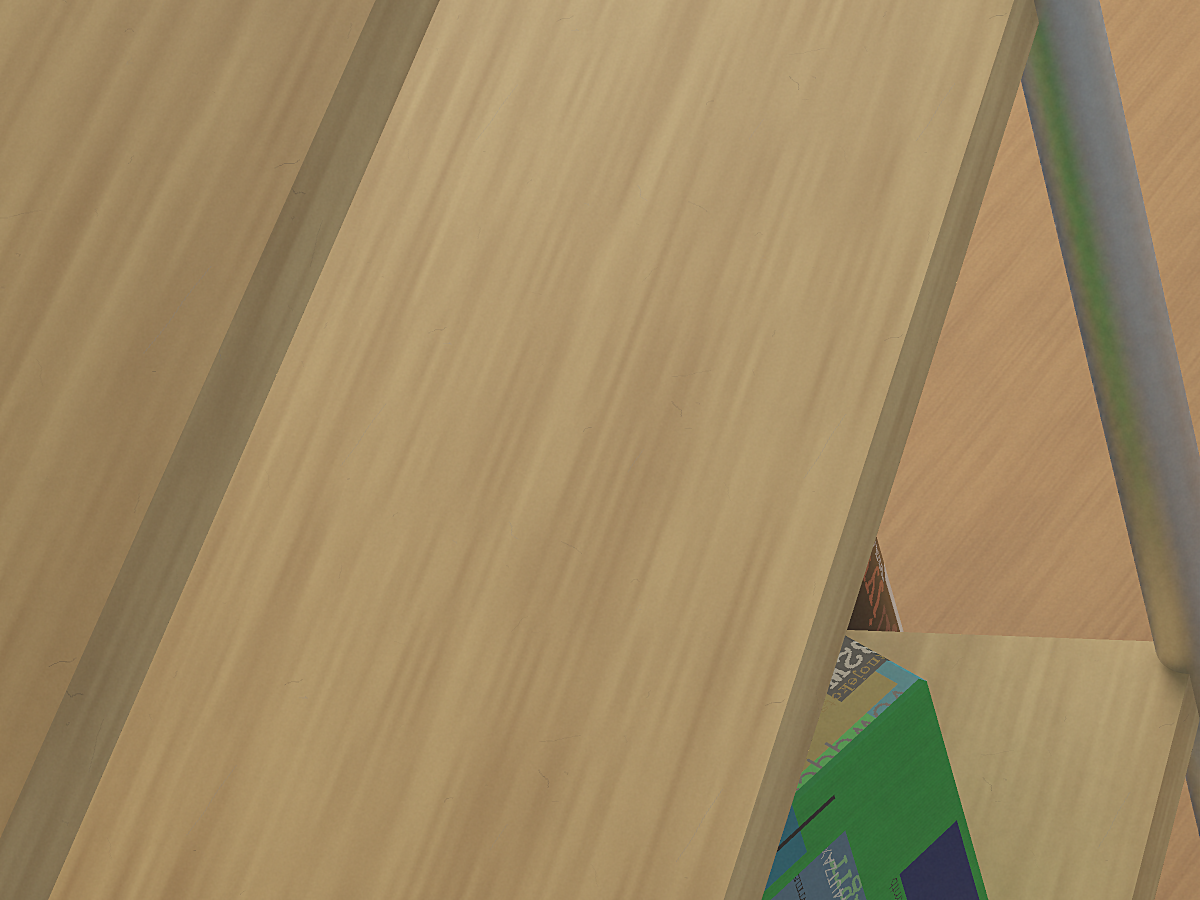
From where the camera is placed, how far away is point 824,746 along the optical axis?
0.80 m

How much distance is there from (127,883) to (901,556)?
50.2 centimetres

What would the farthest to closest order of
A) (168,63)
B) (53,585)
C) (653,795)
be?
(653,795), (168,63), (53,585)

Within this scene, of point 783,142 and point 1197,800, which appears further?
point 1197,800

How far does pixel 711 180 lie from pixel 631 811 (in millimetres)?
124

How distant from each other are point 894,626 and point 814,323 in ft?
1.03

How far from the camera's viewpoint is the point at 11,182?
538mm

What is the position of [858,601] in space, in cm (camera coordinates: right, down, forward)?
(5.1, 3.0, 101.7)

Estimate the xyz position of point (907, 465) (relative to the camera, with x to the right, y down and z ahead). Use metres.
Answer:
(0.071, 0.004, 1.191)

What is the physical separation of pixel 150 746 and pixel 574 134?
12.8cm

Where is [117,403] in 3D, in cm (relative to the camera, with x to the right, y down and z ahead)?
(-4.8, -0.5, 50.9)

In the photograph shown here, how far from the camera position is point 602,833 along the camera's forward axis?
673mm

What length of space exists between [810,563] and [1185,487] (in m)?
0.17

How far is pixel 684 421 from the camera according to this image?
2.381 feet

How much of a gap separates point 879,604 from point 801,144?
27.8 cm

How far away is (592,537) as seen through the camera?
2.340 ft

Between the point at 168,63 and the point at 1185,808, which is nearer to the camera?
the point at 168,63

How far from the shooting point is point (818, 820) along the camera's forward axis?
797 millimetres

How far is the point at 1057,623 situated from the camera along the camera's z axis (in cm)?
114.3

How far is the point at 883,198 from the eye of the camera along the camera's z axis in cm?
75.0

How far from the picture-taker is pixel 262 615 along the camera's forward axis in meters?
0.72

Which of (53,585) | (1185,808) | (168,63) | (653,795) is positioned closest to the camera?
(53,585)
